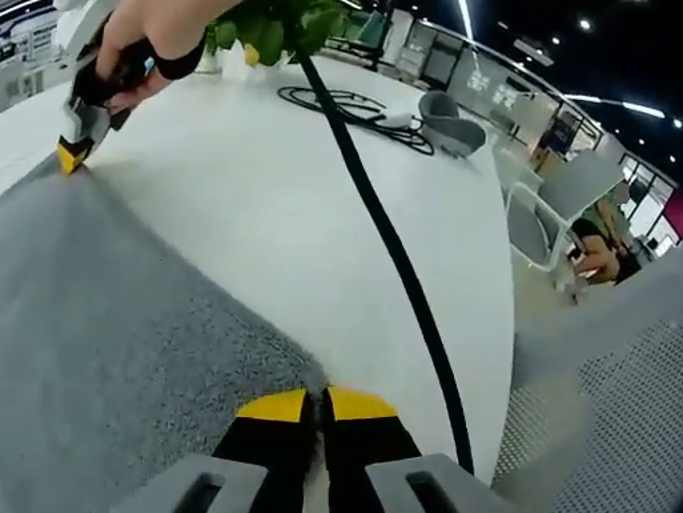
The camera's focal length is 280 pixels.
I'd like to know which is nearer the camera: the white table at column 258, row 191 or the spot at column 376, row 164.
The white table at column 258, row 191
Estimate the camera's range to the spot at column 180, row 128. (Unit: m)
0.281 meters
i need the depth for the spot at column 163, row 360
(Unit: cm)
11.0 centimeters
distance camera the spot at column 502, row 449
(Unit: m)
0.125 meters
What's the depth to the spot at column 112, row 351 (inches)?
4.0 inches
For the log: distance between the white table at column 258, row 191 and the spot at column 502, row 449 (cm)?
26.7 centimeters
